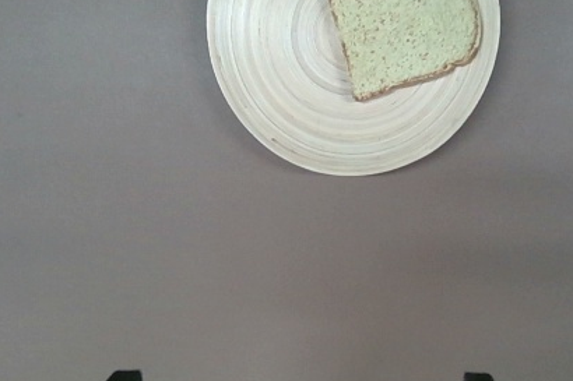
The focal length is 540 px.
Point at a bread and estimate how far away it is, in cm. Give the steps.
Pixel: (408, 27)
Edges: (343, 48), (477, 7)
Apparent span = sqrt((477 - 343)^2 + (48 - 7)^2) = 140 px
Actual span ≈ 14.2 cm
Depth = focal length * actual span / apparent span = 540 * 14.2 / 140 = 54.8 cm
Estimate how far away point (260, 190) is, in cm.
63.5
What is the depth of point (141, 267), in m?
0.654
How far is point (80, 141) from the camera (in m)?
0.628
